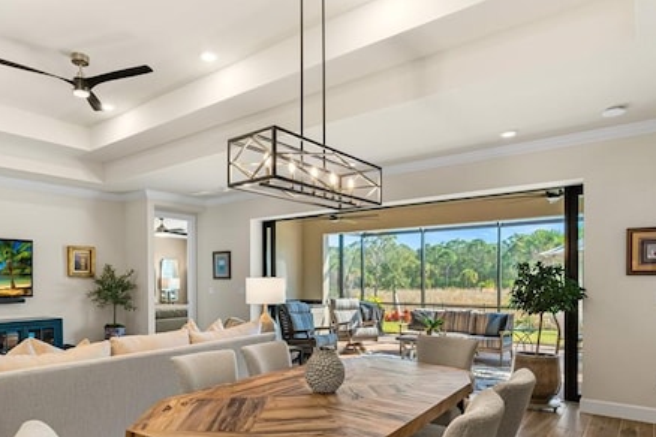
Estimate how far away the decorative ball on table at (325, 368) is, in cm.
223.0
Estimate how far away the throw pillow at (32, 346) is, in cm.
287.9
